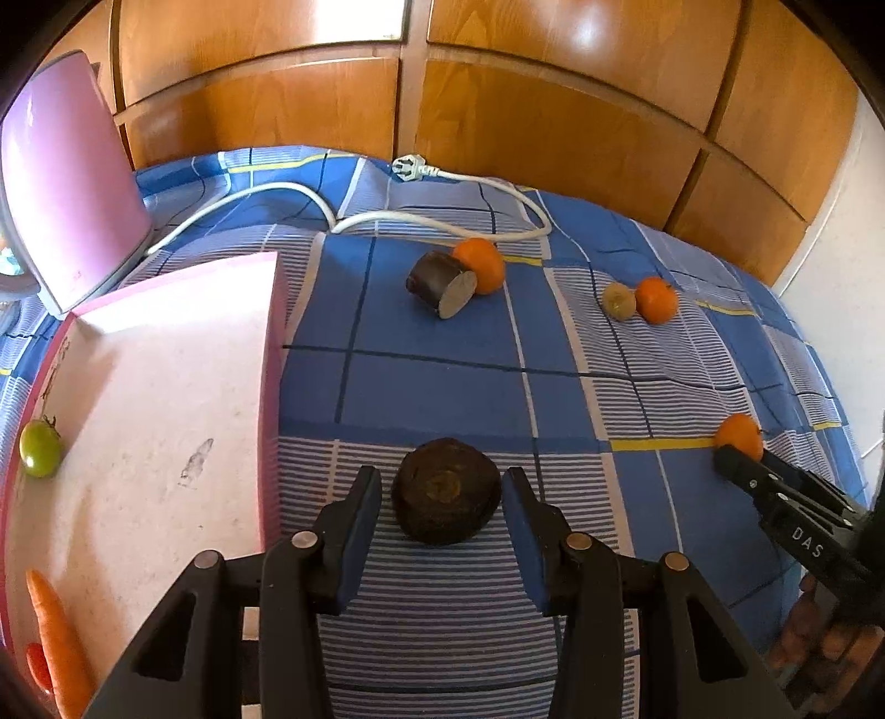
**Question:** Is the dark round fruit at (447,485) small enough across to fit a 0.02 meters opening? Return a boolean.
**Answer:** false

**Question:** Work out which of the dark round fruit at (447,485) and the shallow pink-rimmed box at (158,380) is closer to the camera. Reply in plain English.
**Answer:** The dark round fruit, by the look of it.

